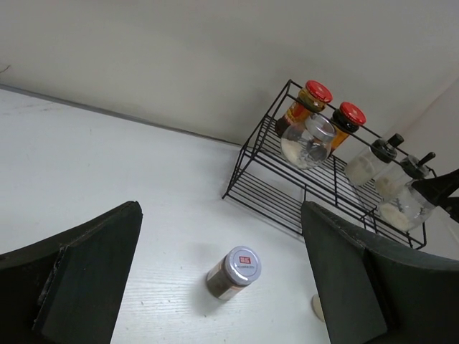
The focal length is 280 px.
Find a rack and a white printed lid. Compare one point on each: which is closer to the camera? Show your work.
Rack: at (280, 197), depth ≈ 74.6 cm
White printed lid: at (242, 264), depth ≈ 45.0 cm
Comparison: 45.0 < 74.6
Answer: white printed lid
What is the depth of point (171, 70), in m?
0.626
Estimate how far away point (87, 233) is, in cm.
9.8
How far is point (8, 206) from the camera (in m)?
0.436
